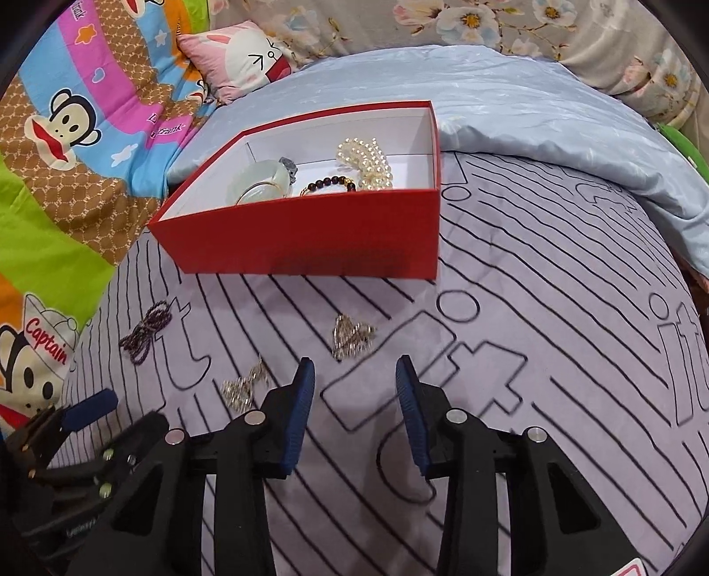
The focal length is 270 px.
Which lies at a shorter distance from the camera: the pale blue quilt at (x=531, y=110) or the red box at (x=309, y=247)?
the red box
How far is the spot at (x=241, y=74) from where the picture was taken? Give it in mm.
~596 mm
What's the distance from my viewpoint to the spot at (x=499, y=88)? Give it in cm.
~33.6 cm
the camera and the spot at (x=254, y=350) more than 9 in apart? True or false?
false
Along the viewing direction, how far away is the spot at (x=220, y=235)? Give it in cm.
~17.0 cm
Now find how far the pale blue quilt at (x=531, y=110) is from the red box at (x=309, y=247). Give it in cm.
~37.6 cm
